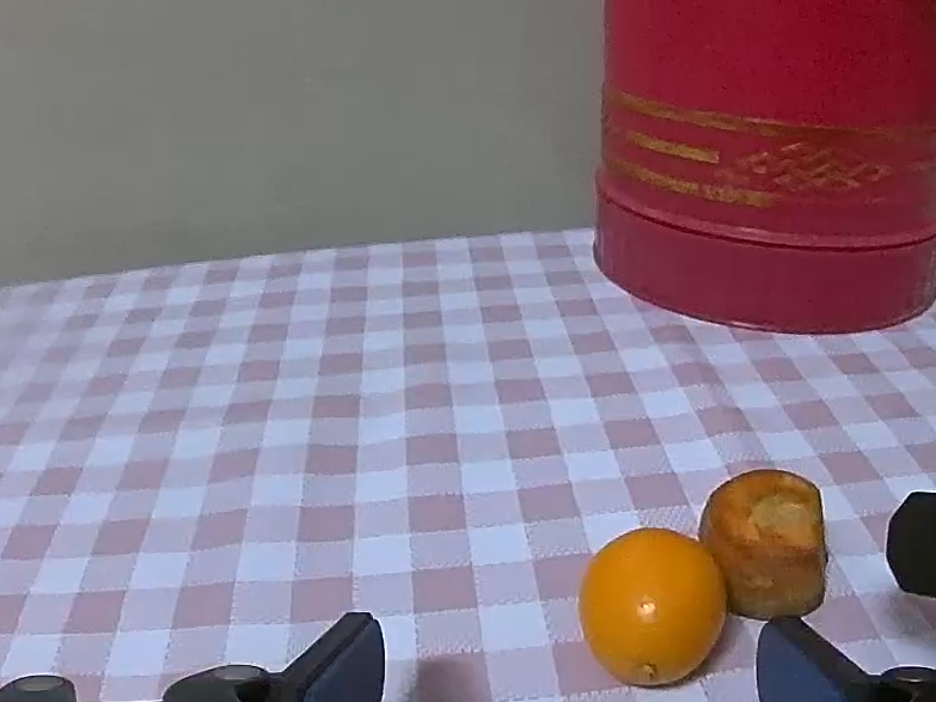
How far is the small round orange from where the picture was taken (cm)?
approx. 17.4 centimetres

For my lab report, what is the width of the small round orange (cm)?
approx. 2.9 centimetres

